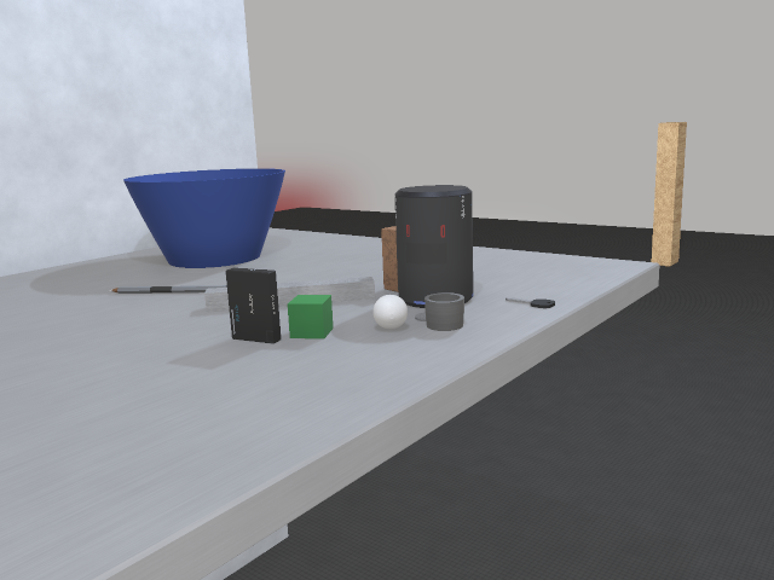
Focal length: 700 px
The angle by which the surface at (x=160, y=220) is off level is 69°.
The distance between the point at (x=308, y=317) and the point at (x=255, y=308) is 4.4 centimetres.
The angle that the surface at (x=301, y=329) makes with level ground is 90°.
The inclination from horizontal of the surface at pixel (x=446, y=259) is 90°.
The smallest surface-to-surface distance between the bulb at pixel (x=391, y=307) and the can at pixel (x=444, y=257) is 3.6 centimetres.
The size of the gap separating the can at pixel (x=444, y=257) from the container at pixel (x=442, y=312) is 3.6 centimetres.
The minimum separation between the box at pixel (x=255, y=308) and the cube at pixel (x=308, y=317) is 0.8 centimetres.
